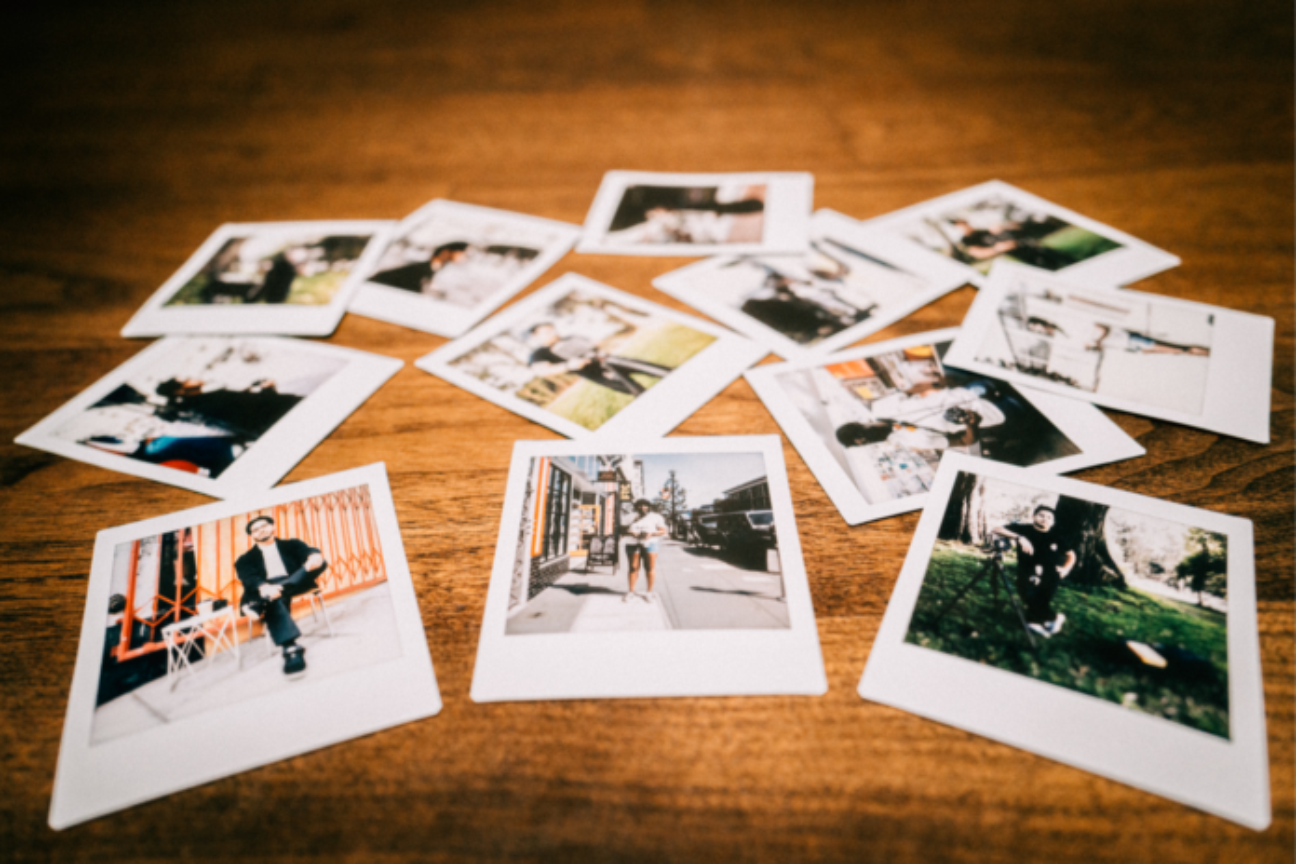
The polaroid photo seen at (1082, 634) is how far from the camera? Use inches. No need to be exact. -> about 6 in
